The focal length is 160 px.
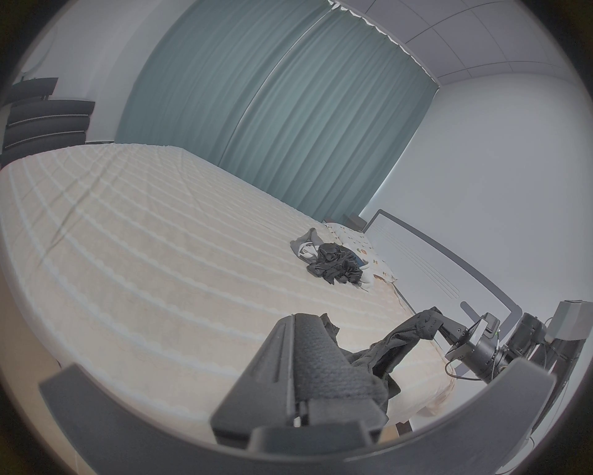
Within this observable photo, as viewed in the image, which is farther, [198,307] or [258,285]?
[258,285]

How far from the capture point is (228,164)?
5.032ft

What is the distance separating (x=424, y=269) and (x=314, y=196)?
51.01 inches

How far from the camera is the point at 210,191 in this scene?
2.355 ft

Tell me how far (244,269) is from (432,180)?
156.6 centimetres

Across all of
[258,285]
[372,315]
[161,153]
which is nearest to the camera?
[258,285]

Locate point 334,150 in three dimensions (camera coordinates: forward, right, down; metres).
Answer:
(1.559, 0.415, -0.932)

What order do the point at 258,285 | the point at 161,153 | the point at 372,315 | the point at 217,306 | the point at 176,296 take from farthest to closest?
1. the point at 161,153
2. the point at 372,315
3. the point at 258,285
4. the point at 217,306
5. the point at 176,296

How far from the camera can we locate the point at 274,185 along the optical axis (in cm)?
168.0

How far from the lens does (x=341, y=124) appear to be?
56.46 inches

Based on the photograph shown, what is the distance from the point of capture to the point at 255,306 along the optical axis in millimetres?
335

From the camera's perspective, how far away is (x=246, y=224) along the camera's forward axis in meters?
0.644

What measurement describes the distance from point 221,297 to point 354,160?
1835 millimetres

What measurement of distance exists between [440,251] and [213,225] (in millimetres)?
1250

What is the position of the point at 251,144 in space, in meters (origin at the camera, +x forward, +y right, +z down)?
(1.471, -0.449, -0.953)

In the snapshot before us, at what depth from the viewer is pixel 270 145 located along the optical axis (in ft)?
4.897

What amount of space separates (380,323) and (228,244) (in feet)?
2.089

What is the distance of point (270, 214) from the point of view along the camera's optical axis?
920 millimetres

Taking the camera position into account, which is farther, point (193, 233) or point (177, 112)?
point (177, 112)

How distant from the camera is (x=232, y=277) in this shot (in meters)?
0.366

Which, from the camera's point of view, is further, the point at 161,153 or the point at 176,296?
the point at 161,153

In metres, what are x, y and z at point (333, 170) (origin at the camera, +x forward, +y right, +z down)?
(1.659, 0.410, -0.735)

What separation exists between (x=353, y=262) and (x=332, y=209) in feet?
4.131
